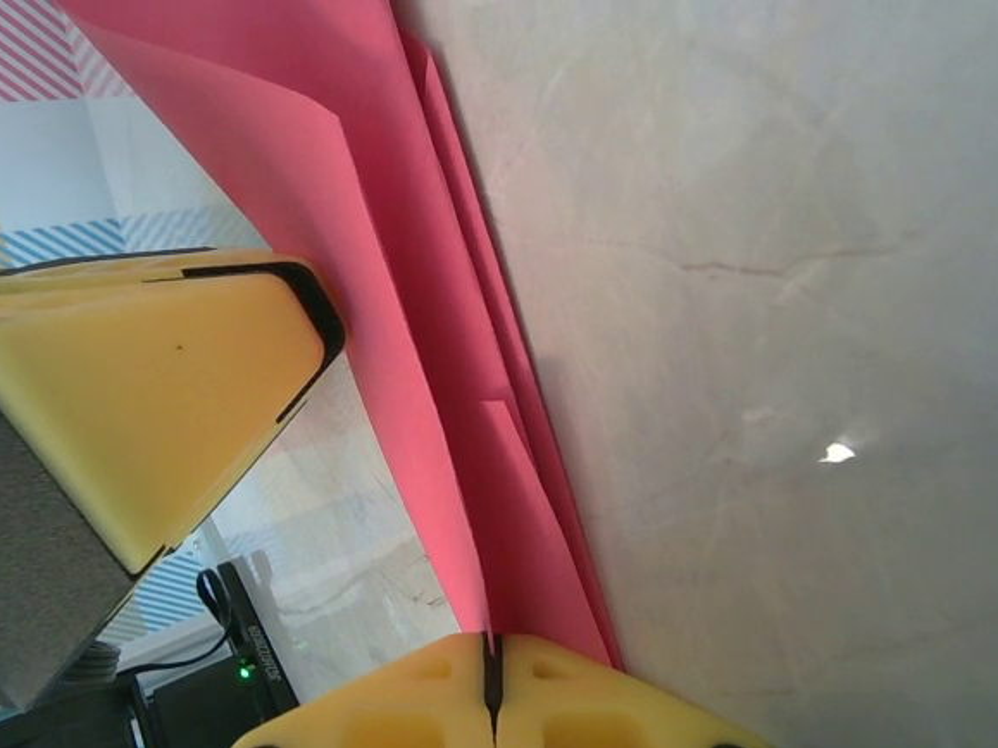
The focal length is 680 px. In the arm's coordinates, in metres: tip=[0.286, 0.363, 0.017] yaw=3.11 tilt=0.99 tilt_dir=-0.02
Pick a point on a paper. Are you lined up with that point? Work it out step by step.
Paper: pixel (314, 112)
Going straight down, the gripper lands at: (541, 647)
Offset right in the picture ~ -0.031 m
Offset up in the picture ~ 0.069 m
Picture right, in the arm's axes = (cos(yaw), sin(yaw)) = (cos(3.11), sin(3.11)) = (-1.000, 0.032)
Picture up, in the arm's axes = (-sin(yaw), cos(yaw)) = (-0.032, -1.000)
Move = offset right * picture right + offset up * picture up = -0.031 * (-1.000, 0.032) + 0.069 * (-0.032, -1.000) = (0.029, -0.070) m
New position = tip + move = (0.286, 0.363) + (0.029, -0.070) = (0.315, 0.293) m
Distance to move = sqrt(0.029**2 + (-0.070)**2) = 0.076 m
Lined up (within 0.02 m)? 0.076 >= 0.02, so no
